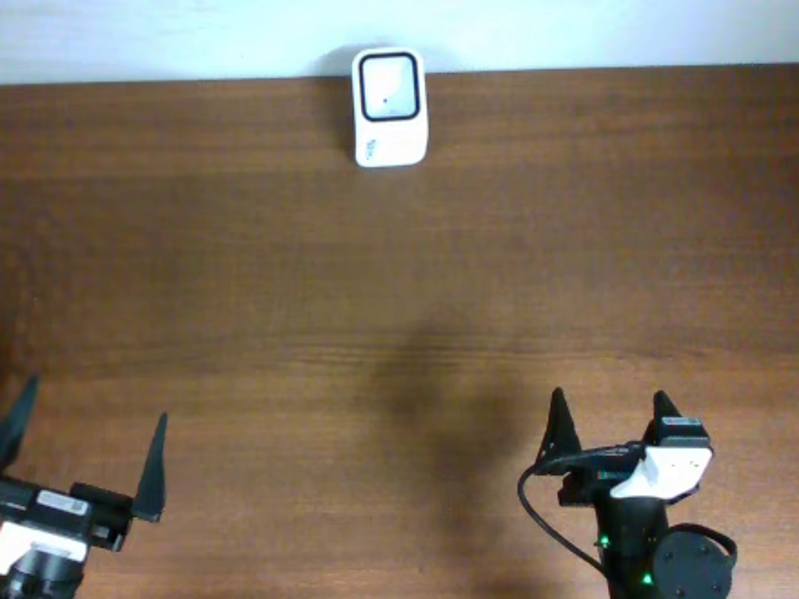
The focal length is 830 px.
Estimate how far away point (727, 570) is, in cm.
59.7
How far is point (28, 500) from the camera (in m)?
0.592
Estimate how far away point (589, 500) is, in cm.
73.5
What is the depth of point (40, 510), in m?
0.593
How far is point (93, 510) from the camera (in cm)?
64.0
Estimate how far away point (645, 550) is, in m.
0.623
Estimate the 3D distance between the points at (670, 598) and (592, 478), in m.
0.123
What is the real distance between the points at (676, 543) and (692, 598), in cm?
3.9
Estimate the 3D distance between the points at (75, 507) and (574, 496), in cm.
42.1
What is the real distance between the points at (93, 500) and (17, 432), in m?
0.078
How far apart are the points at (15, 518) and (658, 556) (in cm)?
46.4
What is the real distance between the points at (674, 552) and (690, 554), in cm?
1.2
